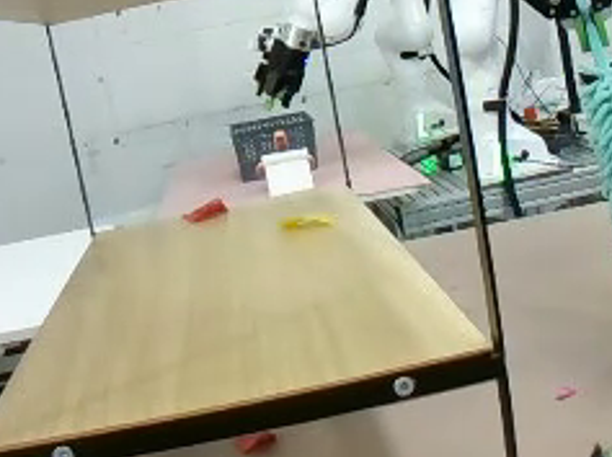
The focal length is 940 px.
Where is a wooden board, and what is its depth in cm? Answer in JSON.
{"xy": [231, 318], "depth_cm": 43.0}
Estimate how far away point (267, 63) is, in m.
2.293
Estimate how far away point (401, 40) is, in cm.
292.3
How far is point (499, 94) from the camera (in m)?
2.054
